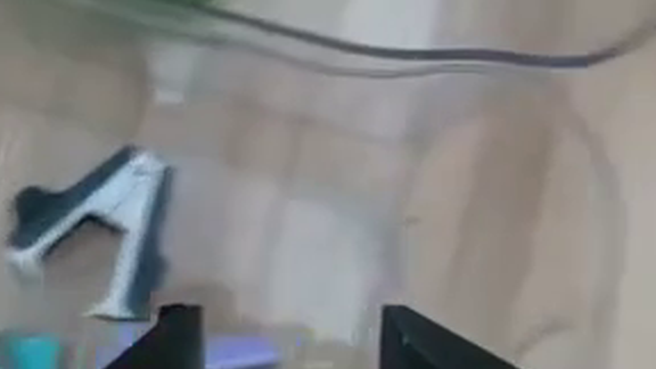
What depth would a depth sensor at the camera report for the point at x=374, y=349? (in inches) I'd say 9.8 inches.
How far from the point at x=374, y=349 is the point at x=356, y=197? (in inches) Around 2.0 inches, point to point.
Work out how far the point at x=372, y=308 is from the point at x=611, y=197. (in inches) My estimate is 3.8 inches.
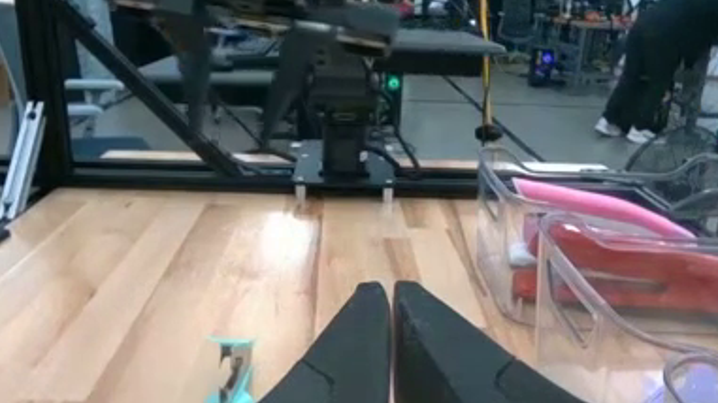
What depth would a depth sensor at the camera report for the point at x=709, y=283? (in inches) I'd say 19.2 inches.
How far from the point at x=696, y=266 is the point at x=709, y=283? (in inches) Around 0.9 inches, point to point.
Work out how far the point at x=123, y=162 is from the point at x=359, y=136. (in inches) My estimate is 12.4 inches.
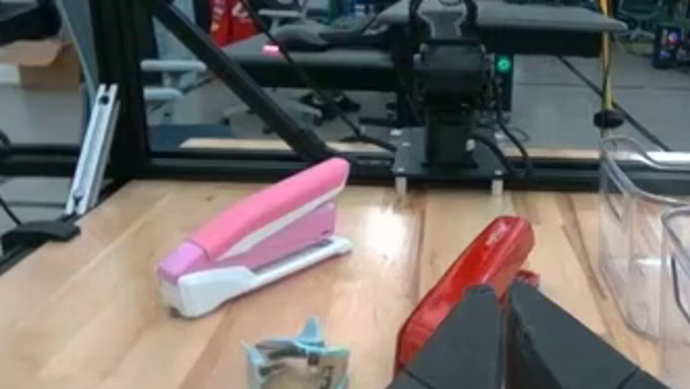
What depth would a depth sensor at the camera report for the point at x=96, y=121? (in inches) I'd say 29.5 inches.
How far from the point at x=506, y=169 is the point at x=169, y=367? (in inches) Around 17.5 inches, point to point.
Work out how far the point at x=119, y=125 is from the point at x=96, y=121. (in inches) My estimate is 1.3 inches.
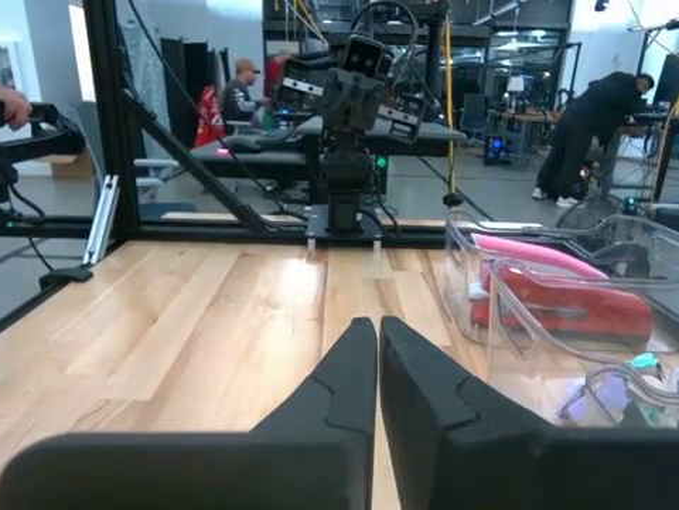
What depth would a depth sensor at the camera report for the point at x=222, y=288? (in inches) I'd say 23.3 inches.
How far from the point at x=222, y=288 is the point at x=543, y=132? (in inches) Around 208.9 inches, point to point.
Work out how far the point at x=498, y=106 is from the point at x=425, y=53. (in inches) My estimate is 158.4 inches.
